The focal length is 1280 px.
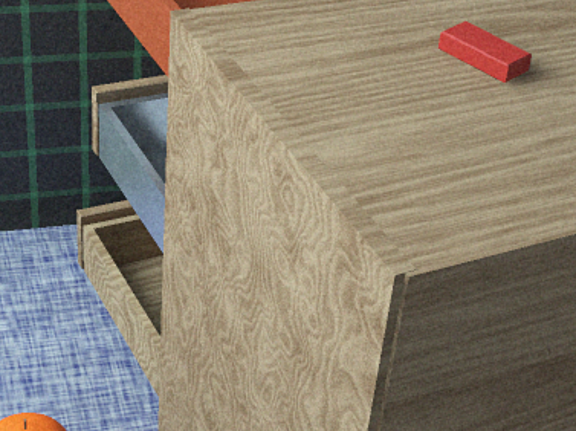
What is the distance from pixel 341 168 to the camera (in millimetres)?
760

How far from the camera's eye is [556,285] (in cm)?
74.8

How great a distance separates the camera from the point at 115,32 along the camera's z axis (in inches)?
52.80

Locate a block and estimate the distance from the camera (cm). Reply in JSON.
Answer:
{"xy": [485, 51], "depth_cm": 86.6}

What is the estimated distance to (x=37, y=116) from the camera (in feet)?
4.507

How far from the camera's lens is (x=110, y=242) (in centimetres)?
132.0

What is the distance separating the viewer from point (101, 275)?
1.280m
